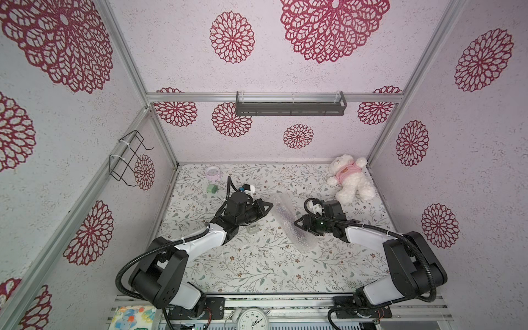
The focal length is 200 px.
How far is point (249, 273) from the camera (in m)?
0.839
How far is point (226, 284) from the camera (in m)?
0.812
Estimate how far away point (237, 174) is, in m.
1.183
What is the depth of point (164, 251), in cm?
48.7
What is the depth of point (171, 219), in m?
1.000
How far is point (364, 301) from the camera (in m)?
0.665
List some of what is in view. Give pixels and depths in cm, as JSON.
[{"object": "white teddy bear pink shirt", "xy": [347, 173], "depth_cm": 107.0}, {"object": "pink tape roll", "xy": [214, 174], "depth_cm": 115.1}, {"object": "small green cube", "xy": [210, 188], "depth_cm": 109.4}]
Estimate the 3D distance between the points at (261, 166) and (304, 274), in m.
0.639
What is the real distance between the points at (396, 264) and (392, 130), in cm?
84.2
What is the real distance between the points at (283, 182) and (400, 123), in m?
0.654
